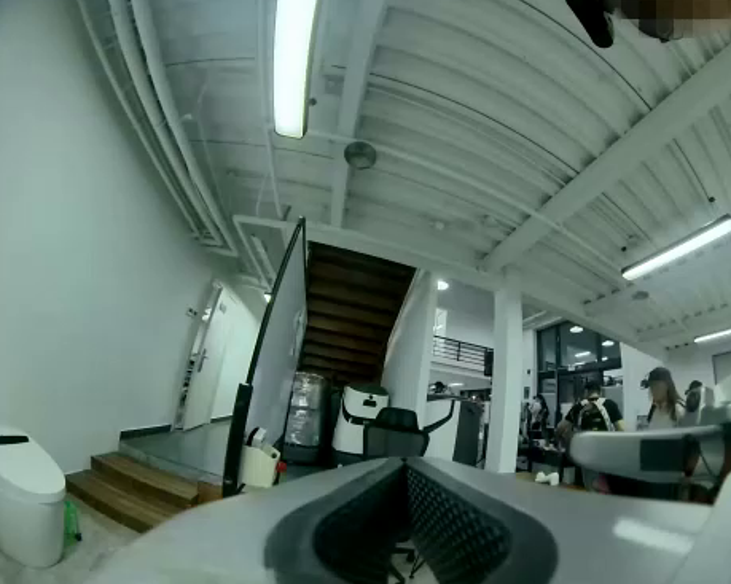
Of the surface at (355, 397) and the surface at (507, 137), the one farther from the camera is the surface at (355, 397).
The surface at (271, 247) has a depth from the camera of 302 cm.
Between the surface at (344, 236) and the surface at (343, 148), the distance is 88 cm.
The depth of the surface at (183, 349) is 268 cm.
